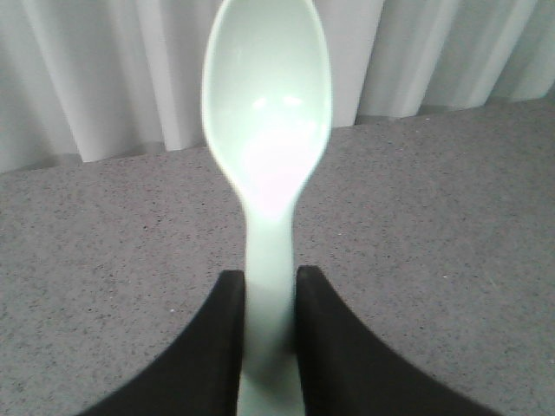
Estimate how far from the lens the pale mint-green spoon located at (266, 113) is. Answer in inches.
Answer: 5.0 in
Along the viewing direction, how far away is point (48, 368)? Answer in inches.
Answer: 17.9 in
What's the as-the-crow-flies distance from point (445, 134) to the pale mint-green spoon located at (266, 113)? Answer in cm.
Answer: 65.0 cm
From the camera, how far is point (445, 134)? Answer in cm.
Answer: 70.5 cm
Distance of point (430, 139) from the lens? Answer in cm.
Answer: 69.6 cm
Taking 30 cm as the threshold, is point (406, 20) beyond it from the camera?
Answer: yep
